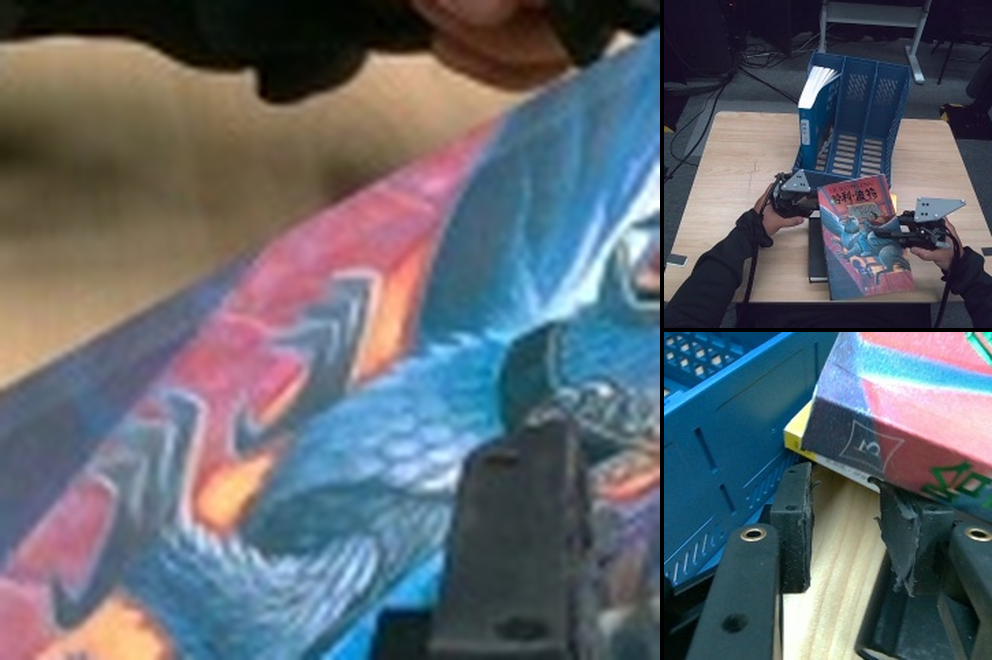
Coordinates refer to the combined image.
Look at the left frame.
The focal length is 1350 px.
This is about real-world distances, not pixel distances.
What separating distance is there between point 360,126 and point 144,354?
22.3 centimetres

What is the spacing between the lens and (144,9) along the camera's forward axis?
1.130 ft

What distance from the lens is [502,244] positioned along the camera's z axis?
0.17 metres

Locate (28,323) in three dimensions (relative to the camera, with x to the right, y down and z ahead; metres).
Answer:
(-0.073, -0.001, 0.358)

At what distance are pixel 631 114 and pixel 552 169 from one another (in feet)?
0.04

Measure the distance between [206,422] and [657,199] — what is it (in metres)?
0.07

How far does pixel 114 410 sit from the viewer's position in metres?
0.20

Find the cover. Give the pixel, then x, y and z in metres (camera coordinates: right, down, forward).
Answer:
(218,564), at (-0.013, 0.029, 0.166)

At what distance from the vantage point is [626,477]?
0.400 feet

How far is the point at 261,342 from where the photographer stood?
18.6cm

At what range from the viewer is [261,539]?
0.16 m

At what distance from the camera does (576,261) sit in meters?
0.16

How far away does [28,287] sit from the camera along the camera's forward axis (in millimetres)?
370

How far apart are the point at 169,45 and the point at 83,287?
6.5 cm

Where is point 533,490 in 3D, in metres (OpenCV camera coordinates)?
(0.015, 0.012, 0.098)
